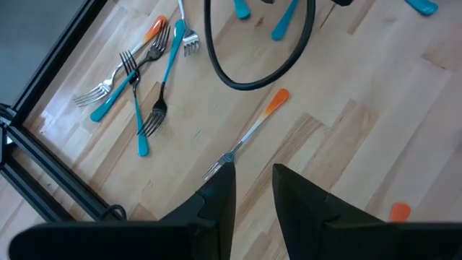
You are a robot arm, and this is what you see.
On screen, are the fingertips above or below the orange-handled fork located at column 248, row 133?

The fingertips appear below the orange-handled fork located at column 248, row 133 in the photo.

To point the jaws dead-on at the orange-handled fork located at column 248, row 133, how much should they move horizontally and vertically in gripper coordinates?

Shift 1.1 centimeters to the right and 6.2 centimeters down.

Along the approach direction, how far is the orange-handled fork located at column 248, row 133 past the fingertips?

21.9 centimeters from the fingertips.

